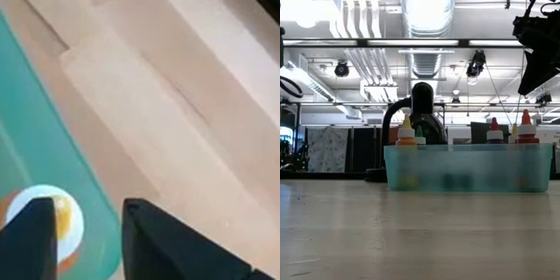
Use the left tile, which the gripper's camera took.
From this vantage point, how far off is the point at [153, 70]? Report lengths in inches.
The point at [153, 70] is at a depth of 13.3in.
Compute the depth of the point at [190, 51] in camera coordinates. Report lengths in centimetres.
The camera is separated from the point at [190, 51] by 35.0cm.
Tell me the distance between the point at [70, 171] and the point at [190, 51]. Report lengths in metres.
The distance of the point at [70, 171] from the point at [190, 51] is about 0.117m.
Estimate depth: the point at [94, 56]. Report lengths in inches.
Seen from the camera, the point at [94, 56] lies at a depth of 12.9in.
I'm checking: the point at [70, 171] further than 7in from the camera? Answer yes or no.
Yes
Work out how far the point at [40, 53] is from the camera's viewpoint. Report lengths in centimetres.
The depth of the point at [40, 53] is 31.7cm.
